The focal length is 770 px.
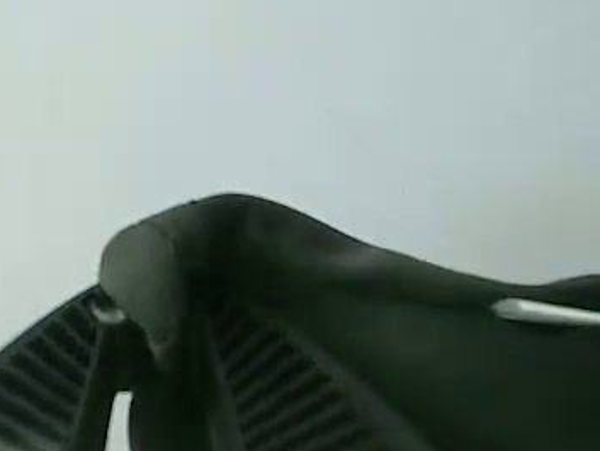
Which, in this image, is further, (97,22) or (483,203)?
(483,203)

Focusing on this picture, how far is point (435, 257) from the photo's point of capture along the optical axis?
562mm

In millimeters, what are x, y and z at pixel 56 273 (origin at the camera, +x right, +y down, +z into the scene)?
(-181, 36, 561)

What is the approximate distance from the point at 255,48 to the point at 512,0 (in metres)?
0.167

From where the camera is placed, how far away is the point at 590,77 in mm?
518

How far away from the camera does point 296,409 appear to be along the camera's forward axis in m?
0.098

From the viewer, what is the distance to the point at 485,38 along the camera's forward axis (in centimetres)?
51.2

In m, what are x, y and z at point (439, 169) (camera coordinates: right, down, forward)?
(0.095, -0.039, 0.542)

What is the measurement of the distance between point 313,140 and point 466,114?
0.338 ft

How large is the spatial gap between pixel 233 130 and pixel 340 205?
0.092 meters

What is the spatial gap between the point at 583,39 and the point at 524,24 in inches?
1.50

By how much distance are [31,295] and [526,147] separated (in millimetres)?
370

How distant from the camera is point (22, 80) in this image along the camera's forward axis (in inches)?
19.93

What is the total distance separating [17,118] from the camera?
1.693 ft

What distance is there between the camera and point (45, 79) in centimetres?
50.7

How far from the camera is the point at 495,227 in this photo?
0.553 m

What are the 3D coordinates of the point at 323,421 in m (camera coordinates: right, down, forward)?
(0.003, 0.023, 0.096)

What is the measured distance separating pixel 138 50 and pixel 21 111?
0.095 m

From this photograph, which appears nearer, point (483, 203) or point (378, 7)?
point (378, 7)

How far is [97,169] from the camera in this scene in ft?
1.748
